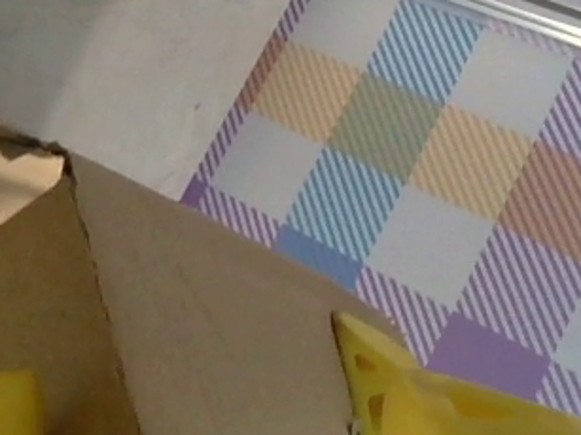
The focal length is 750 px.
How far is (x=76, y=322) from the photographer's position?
9.9 centimetres

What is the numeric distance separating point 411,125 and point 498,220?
0.120 m

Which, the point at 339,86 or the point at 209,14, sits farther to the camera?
the point at 339,86

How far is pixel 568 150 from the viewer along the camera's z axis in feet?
2.314

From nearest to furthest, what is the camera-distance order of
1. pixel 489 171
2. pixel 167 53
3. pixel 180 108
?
pixel 167 53, pixel 180 108, pixel 489 171

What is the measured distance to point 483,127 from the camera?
72.4 cm

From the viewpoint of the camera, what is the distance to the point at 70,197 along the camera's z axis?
0.105m

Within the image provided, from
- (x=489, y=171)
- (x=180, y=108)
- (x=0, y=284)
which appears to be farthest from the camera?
(x=489, y=171)

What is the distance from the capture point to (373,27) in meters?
0.763

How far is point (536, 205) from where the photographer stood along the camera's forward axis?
0.702 metres

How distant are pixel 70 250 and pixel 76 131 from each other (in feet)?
1.292

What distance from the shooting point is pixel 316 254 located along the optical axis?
2.393ft

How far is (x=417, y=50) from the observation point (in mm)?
750

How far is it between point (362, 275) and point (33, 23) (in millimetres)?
419

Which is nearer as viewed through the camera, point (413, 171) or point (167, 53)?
point (167, 53)

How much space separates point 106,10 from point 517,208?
428 millimetres

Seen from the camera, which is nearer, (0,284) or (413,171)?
(0,284)

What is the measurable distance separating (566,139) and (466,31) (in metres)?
0.141

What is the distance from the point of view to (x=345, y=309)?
0.796 feet

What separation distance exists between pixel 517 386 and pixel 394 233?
16.5 centimetres

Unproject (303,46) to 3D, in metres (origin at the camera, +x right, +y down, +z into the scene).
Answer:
(0.014, -0.180, 0.774)

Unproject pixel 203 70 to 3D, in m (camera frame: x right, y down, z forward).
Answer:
(-0.071, -0.120, 0.600)

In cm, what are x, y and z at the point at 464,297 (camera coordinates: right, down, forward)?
(15.4, 7.0, 69.8)
